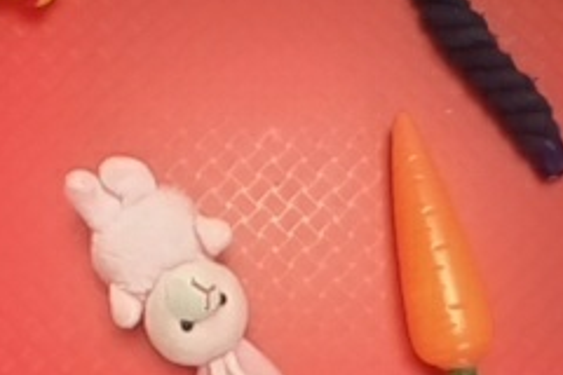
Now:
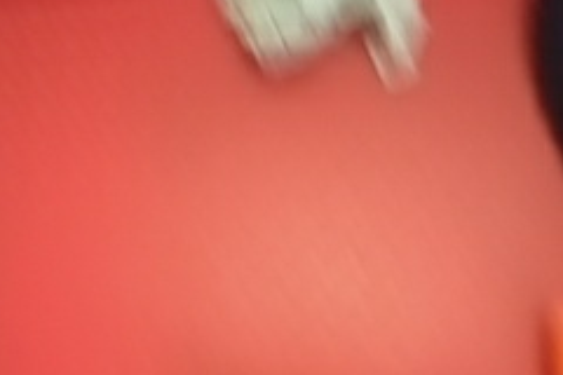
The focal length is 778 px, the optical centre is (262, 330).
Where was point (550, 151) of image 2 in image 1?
out of view
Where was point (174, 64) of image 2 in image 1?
out of view
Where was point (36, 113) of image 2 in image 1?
out of view
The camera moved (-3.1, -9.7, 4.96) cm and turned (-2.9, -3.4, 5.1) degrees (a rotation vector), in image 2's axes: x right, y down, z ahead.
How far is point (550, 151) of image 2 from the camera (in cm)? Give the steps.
Same point in image 1: out of view, so can't triangulate
Depth by eye ≈ 24.4 cm
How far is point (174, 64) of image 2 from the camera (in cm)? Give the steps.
Same point in image 1: out of view, so can't triangulate
Depth by eye ≈ 25.2 cm
